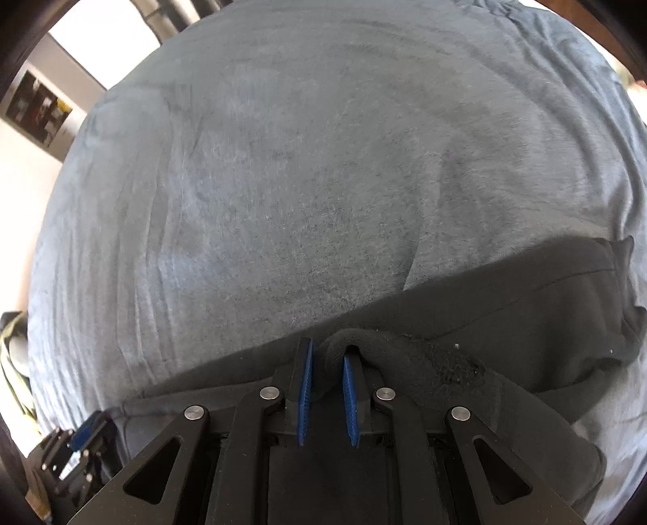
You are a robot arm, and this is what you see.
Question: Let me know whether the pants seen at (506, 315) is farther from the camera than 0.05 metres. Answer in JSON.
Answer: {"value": true}

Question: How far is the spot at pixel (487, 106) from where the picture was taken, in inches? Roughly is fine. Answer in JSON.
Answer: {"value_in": 6}

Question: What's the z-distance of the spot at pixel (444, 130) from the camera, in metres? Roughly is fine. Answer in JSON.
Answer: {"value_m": 0.14}

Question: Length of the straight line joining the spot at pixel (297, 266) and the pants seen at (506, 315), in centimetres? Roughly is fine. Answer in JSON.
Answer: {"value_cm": 12}

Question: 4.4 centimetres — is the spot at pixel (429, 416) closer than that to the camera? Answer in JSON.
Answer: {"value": false}

